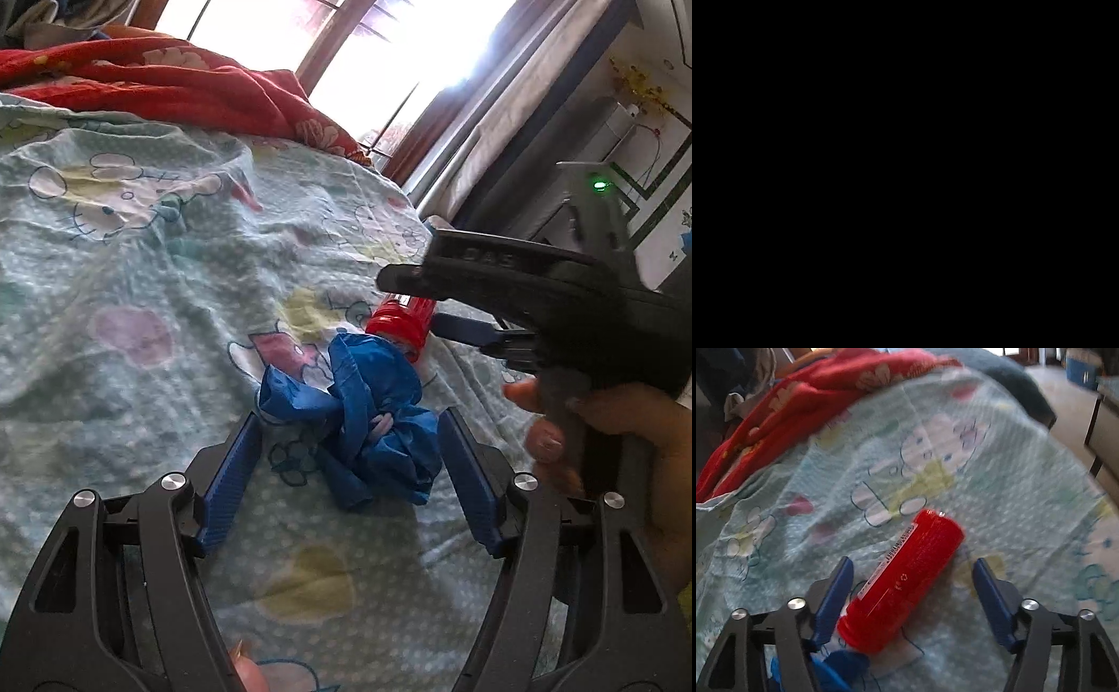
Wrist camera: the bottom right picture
<question>Which of these two is further from the camera: the red cylindrical can near x=905, y=579, point x=1066, y=365?</question>
<answer>point x=1066, y=365</answer>
<question>Estimate the distance between the camera and the blue bag near x=842, y=683. Use millimeters. Just the number.</question>
<answer>93</answer>
<question>How far is the red cylindrical can near x=905, y=579 away from point x=896, y=491? Use millimeters. Just the number.</question>
<answer>83</answer>
<question>Find out if point x=874, y=470 is farther than 80 millimeters from the camera</question>
<answer>Yep</answer>
<question>What's nearer the camera in this picture, point x=828, y=448 or point x=948, y=425?</question>
<answer>point x=948, y=425</answer>
